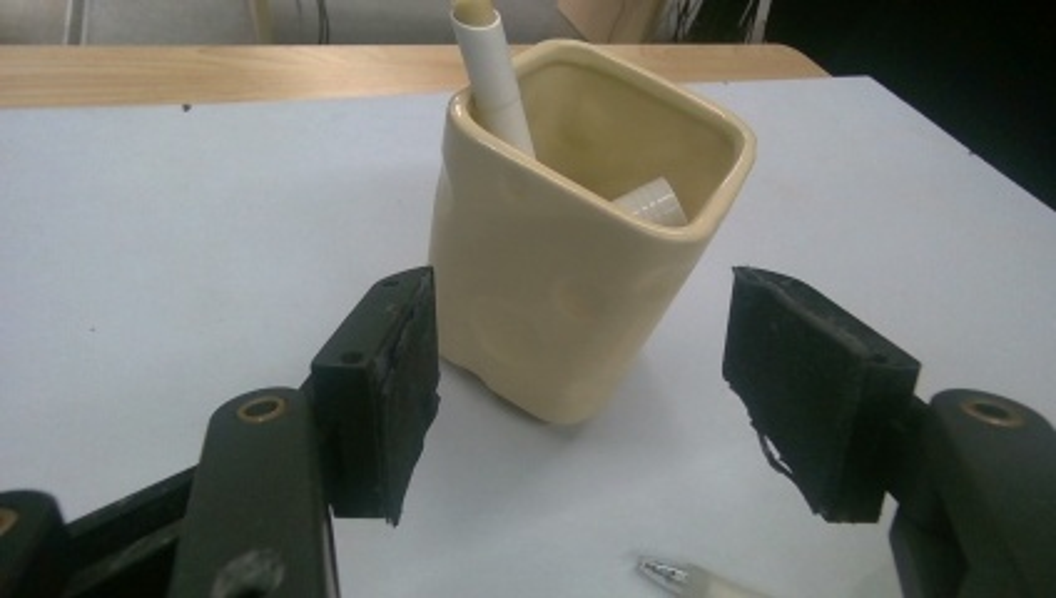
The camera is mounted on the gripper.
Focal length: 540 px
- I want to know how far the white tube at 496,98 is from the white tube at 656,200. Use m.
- 0.072 metres.
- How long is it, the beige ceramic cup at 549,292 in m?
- 0.125 metres.
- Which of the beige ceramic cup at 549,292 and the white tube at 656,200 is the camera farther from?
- The white tube.
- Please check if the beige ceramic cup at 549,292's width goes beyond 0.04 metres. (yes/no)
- Yes.
